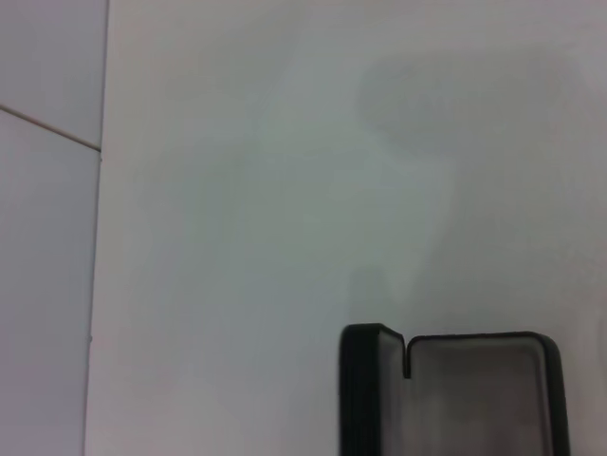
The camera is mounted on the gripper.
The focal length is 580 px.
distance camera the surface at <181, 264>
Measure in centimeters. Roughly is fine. About 38 centimeters.
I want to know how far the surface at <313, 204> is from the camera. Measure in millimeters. About 341 millimeters.
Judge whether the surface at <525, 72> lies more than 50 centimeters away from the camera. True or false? False.
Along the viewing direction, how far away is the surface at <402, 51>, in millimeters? About 333 millimeters.
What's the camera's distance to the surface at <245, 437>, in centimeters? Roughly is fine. About 33 centimeters.
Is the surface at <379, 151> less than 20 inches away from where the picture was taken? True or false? True.
